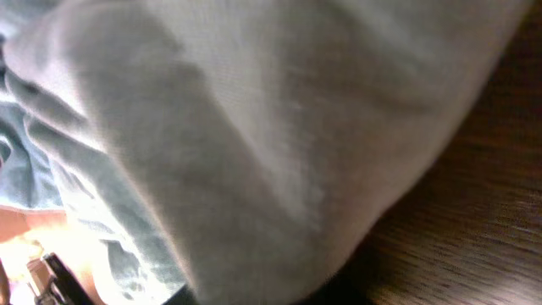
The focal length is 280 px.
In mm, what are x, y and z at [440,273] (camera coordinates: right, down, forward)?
(45, 32, 71)

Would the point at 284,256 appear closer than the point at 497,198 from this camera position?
No

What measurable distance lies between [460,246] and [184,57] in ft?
0.304

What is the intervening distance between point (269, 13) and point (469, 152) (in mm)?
55

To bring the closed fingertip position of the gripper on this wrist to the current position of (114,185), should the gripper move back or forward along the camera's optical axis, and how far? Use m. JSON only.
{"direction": "forward", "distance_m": 0.027}

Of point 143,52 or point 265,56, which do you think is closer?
point 265,56

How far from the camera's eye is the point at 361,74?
0.061 meters

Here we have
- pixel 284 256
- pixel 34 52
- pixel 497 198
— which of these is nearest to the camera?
pixel 497 198

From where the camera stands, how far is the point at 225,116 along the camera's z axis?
0.083 m

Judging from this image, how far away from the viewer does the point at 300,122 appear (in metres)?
0.070

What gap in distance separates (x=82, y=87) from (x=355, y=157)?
10.4cm

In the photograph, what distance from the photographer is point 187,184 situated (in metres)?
0.088

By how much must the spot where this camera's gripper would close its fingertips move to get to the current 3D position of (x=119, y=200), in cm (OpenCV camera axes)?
(-6.6, -1.3, 2.6)

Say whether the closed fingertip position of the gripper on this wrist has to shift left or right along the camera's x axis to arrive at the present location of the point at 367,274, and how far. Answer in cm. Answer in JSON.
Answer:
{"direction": "right", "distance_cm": 3.1}

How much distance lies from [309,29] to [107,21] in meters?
0.081

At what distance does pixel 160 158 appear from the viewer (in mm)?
93

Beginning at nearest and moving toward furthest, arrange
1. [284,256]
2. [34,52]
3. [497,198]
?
[497,198], [284,256], [34,52]

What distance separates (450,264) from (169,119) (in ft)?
0.300

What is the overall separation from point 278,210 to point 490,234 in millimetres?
50

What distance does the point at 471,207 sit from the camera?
61 millimetres

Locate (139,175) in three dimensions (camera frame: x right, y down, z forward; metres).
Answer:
(-0.045, 0.008, 0.095)

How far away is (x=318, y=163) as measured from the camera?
0.070m

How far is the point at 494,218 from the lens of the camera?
0.059 m

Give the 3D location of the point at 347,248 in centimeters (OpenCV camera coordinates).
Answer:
(2.3, 2.8, 8.0)

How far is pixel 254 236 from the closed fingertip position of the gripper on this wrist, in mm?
19

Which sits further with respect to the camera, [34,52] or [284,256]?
[34,52]

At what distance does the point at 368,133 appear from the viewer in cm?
6.5
